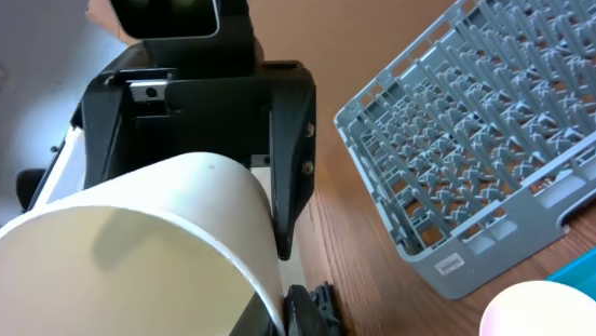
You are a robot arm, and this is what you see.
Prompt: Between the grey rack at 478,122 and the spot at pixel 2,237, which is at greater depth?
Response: the grey rack at 478,122

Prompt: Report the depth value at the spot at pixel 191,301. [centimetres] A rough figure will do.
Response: 13 centimeters

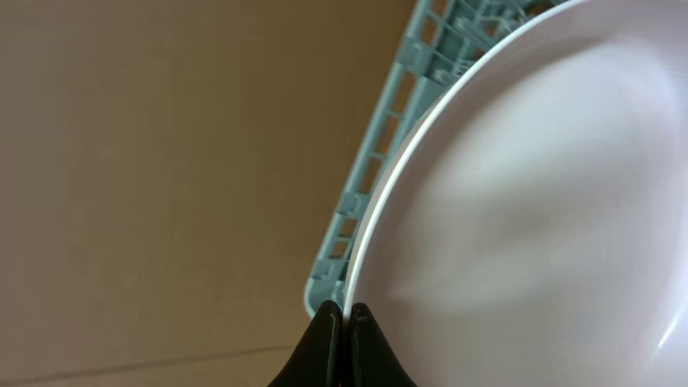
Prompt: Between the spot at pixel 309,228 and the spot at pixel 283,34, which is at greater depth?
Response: the spot at pixel 309,228

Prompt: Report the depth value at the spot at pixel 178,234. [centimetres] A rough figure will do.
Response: 40 centimeters

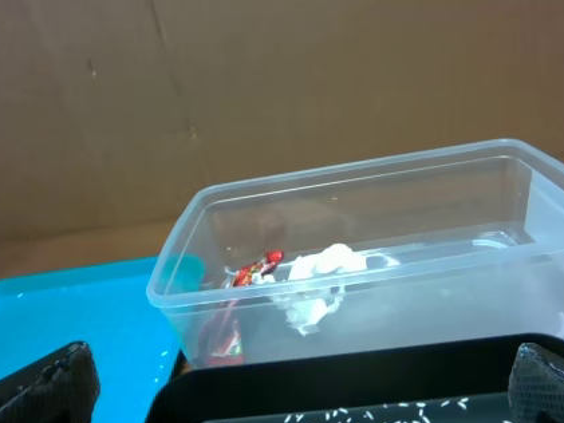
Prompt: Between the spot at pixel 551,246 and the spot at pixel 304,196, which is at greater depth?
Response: the spot at pixel 304,196

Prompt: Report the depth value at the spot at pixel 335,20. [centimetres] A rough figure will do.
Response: 53 centimeters

